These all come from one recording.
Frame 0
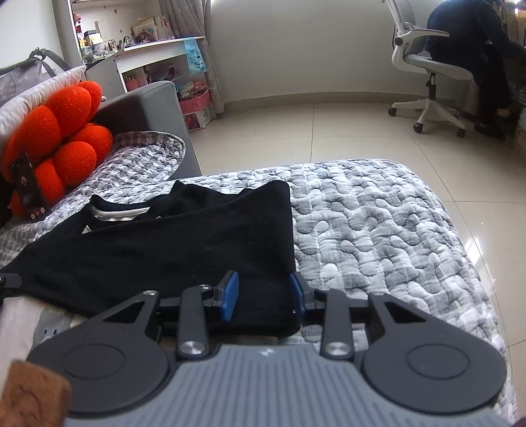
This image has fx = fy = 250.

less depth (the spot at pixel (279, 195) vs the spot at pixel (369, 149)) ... spot at pixel (279, 195)
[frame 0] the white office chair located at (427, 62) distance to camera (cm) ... 99.6
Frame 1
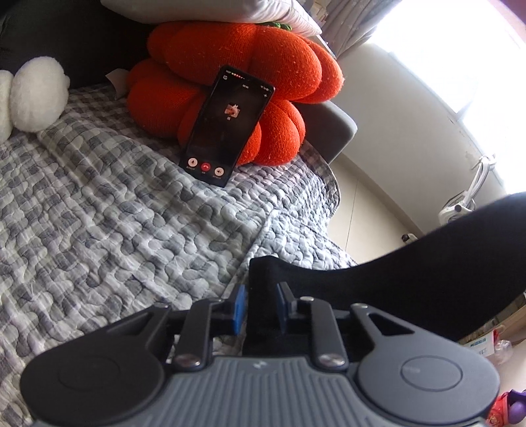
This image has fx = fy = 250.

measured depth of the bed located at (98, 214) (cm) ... 22.5
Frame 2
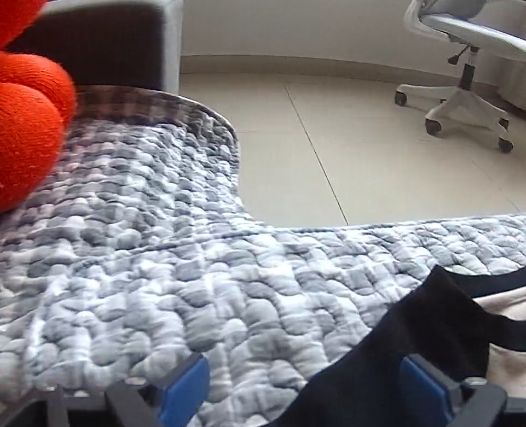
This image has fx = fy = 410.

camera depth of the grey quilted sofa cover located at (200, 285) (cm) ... 20.8
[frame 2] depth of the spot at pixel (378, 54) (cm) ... 198.1
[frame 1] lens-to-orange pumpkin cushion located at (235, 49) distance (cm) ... 25.7
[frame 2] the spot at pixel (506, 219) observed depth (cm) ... 31.5
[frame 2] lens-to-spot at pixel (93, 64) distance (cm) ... 44.5
